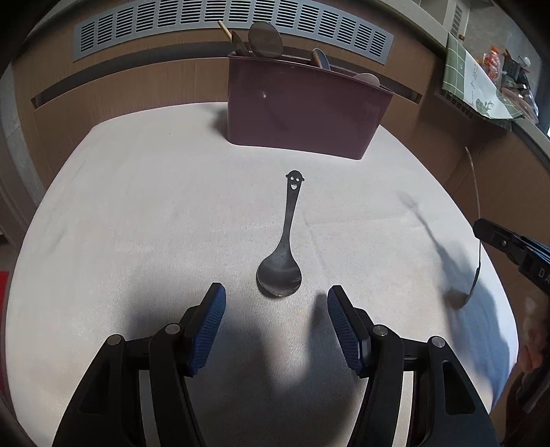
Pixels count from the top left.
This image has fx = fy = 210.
### Who's farther from the camera here, the spot at pixel (399, 346) or the spot at pixel (318, 181)?
A. the spot at pixel (399, 346)
B. the spot at pixel (318, 181)
B.

### Tell me how far it is between the spot at pixel (252, 151) and the spot at pixel (399, 346).
A. 21.9 centimeters
B. 100.6 centimeters
C. 46.9 centimeters
A.

### Is the distance from the camera to the spot at pixel (355, 391) smaller than the distance from the camera to the spot at pixel (375, 384)?
A. No
B. Yes
A.

### From this vantage point, how far off is the spot at pixel (252, 151)?
A. 15.2 centimeters
B. 10.5 centimeters
C. 7.2 centimeters
D. 22.1 centimeters
D.

### Which is nearer to us in this shot, the spot at pixel (114, 144) or the spot at pixel (248, 309)?
A. the spot at pixel (114, 144)
B. the spot at pixel (248, 309)
B.

